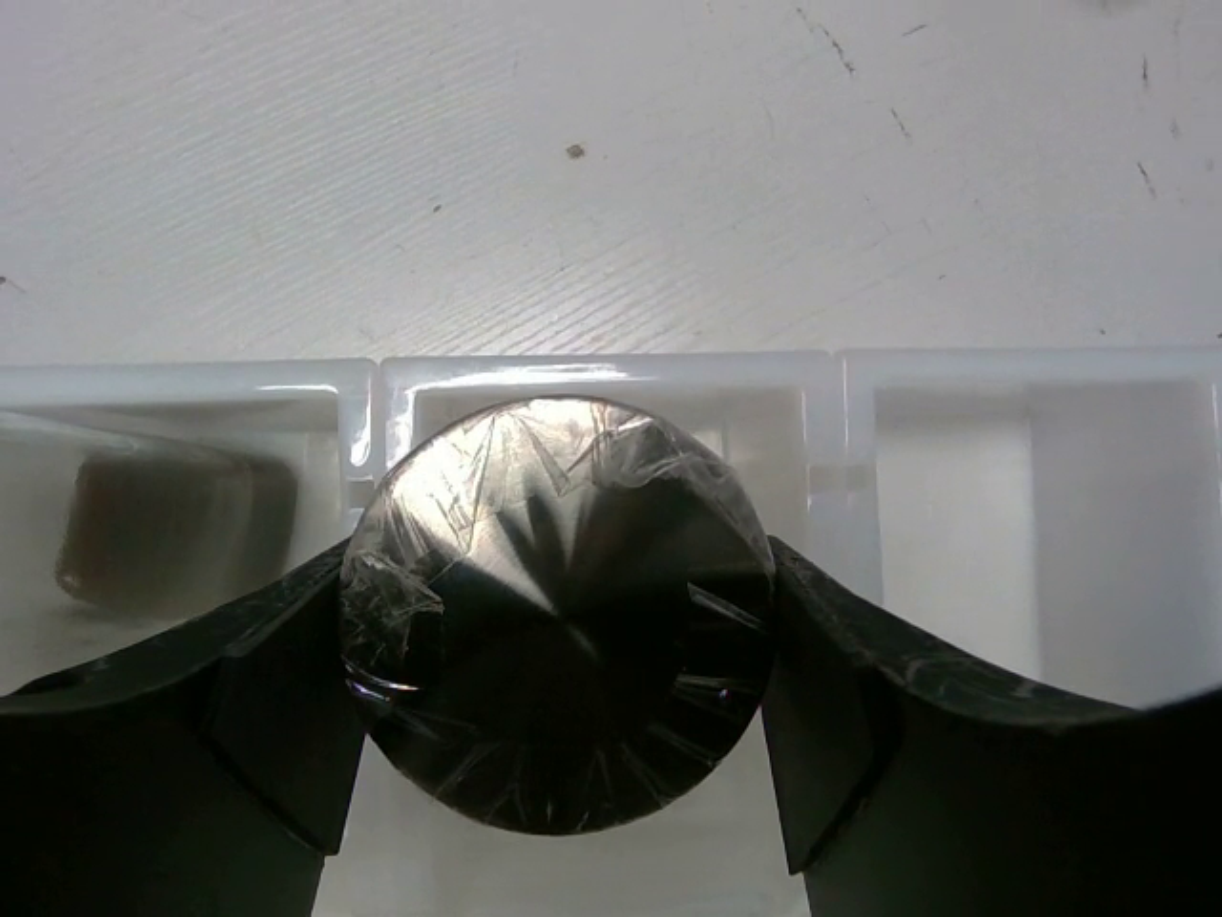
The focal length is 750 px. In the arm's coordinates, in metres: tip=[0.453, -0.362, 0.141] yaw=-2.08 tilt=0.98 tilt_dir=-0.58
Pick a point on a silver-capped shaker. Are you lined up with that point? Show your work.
Silver-capped shaker: at (556, 610)
Going straight down, the gripper lands at: (569, 550)
Offset right in the image: about -0.005 m
Offset up in the image: about -0.007 m
Image right, in the arm's axes = (cos(yaw), sin(yaw)) = (cos(-2.08), sin(-2.08)) = (-0.487, -0.873)
Image up, in the arm's axes = (-sin(yaw), cos(yaw)) = (0.873, -0.487)
Move = offset right * image right + offset up * image up = -0.005 * (-0.487, -0.873) + (-0.007) * (0.873, -0.487) = (-0.004, 0.008) m
Goal = tip + move = (0.453, -0.362) + (-0.004, 0.008) = (0.449, -0.354) m
Distance to move = sqrt((-0.004)^2 + 0.008^2) = 0.009 m
Lined up (within 0.02 m)? 0.009 < 0.02, so yes
